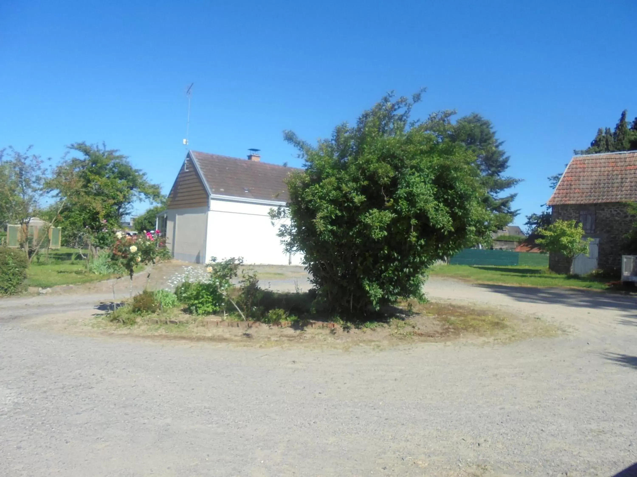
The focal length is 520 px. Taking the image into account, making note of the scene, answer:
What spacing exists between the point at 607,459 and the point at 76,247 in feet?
80.2

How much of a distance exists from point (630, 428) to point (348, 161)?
5.73 metres

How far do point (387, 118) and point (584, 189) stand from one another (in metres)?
22.6

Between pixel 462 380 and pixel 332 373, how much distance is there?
1.66m

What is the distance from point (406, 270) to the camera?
900 cm

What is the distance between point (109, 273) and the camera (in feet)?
57.6

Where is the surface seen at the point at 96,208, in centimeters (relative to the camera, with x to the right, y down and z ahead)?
(-962, -132, 2253)

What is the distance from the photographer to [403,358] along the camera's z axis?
7660mm

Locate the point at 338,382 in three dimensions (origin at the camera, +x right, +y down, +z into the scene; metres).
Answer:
(0.25, 1.79, 6.44)

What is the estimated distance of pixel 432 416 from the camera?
530cm

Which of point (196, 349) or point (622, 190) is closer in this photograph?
point (196, 349)

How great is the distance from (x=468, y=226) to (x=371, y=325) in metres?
2.51

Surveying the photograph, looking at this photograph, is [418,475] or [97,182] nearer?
[418,475]

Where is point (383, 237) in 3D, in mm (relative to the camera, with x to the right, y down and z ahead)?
(1076, -12, 8656)

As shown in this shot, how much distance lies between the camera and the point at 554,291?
1945cm

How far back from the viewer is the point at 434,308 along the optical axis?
11.9m

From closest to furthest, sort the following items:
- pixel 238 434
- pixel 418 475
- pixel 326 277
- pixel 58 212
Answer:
pixel 418 475 → pixel 238 434 → pixel 326 277 → pixel 58 212

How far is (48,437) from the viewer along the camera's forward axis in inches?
183

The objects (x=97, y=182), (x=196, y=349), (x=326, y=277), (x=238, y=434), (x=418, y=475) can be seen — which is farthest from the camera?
(x=97, y=182)

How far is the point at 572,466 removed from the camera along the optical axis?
422 cm

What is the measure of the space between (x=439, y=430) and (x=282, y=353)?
3.37 metres

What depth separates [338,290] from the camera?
32.1ft
